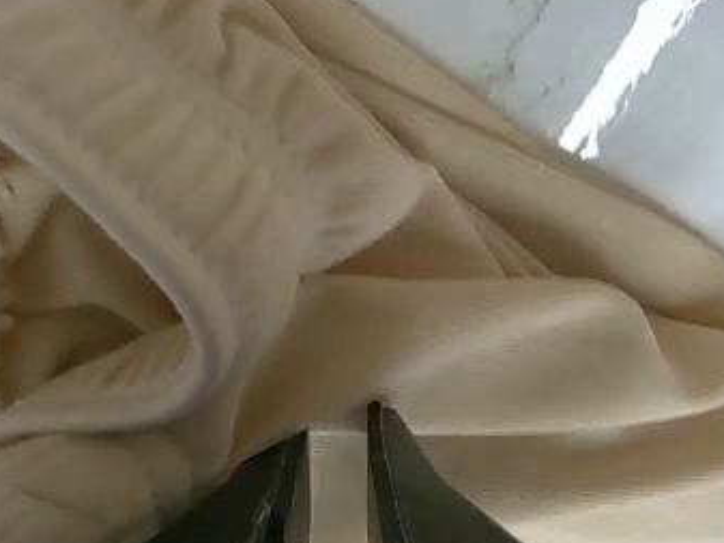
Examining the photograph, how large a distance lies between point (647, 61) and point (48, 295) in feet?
0.33

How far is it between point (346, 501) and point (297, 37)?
0.09 m

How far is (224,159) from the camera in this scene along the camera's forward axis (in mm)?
104

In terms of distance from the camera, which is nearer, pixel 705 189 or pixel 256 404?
pixel 256 404

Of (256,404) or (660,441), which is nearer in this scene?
(256,404)

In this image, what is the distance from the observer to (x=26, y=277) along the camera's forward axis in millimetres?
120

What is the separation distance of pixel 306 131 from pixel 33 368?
5.3 centimetres

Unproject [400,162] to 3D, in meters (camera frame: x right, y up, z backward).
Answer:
(0.006, 0.016, -0.125)

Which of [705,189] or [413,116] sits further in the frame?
[705,189]

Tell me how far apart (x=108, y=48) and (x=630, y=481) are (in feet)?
0.46

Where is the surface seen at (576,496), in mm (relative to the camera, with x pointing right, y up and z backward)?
(46, -49, -180)

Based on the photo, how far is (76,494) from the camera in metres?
0.11

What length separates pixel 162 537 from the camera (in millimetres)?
87

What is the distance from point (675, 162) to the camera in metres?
0.15

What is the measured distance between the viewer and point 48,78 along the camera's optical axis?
3.65 inches

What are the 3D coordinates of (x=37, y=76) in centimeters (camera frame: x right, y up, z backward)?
(-3.5, 2.1, -9.2)

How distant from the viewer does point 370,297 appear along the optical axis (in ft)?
0.44

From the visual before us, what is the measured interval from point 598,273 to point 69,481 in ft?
0.33

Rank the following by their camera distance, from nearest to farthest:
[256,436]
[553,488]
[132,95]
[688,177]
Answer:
1. [132,95]
2. [256,436]
3. [688,177]
4. [553,488]

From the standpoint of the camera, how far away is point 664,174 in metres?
0.15

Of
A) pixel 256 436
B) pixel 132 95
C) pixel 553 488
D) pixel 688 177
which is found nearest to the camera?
pixel 132 95

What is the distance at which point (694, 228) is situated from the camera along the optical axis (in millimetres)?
165

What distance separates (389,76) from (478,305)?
4.0cm
